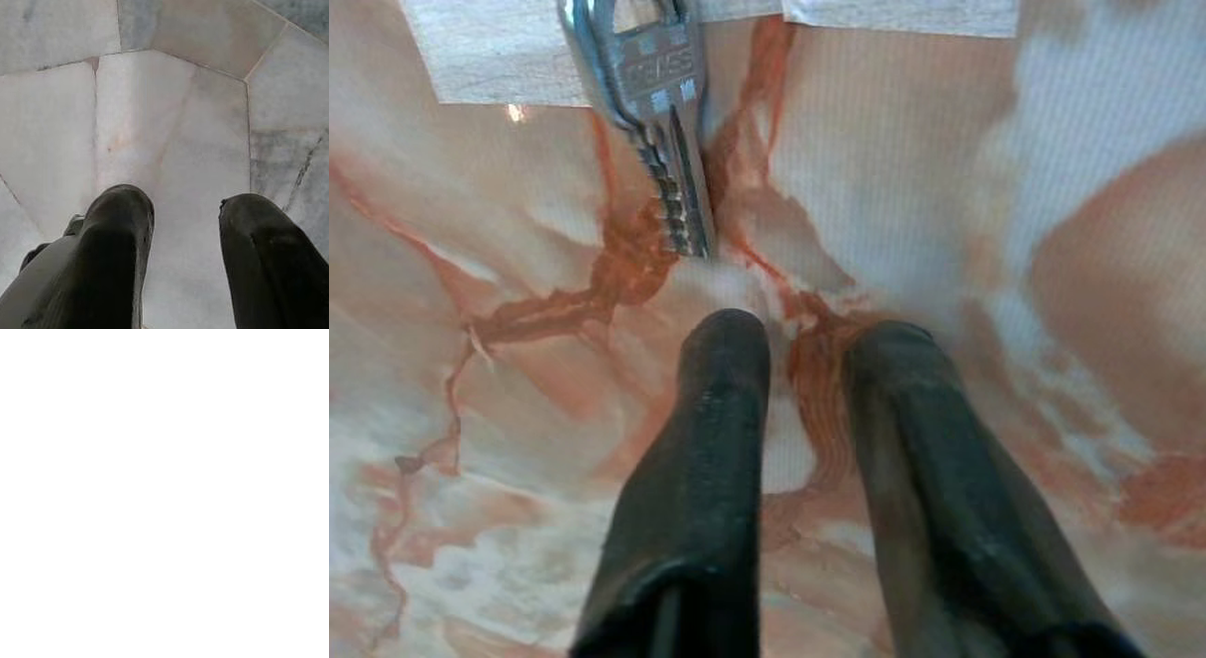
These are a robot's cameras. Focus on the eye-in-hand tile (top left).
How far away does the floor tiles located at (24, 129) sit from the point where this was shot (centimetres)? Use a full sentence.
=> The floor tiles located at (24, 129) sits 63.1 centimetres from the camera.
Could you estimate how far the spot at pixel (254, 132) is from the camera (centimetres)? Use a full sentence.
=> From the lens, the spot at pixel (254, 132) is about 65.3 centimetres away.
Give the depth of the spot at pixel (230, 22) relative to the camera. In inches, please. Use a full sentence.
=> Measured from the camera, the spot at pixel (230, 22) is 25.5 inches away.
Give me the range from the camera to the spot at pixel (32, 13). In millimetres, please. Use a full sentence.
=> The distance between the lens and the spot at pixel (32, 13) is 629 millimetres.
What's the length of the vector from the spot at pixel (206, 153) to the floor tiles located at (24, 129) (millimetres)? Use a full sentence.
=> Taking depth into account, the spot at pixel (206, 153) and the floor tiles located at (24, 129) are 291 millimetres apart.
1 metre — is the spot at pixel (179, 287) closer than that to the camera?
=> Yes
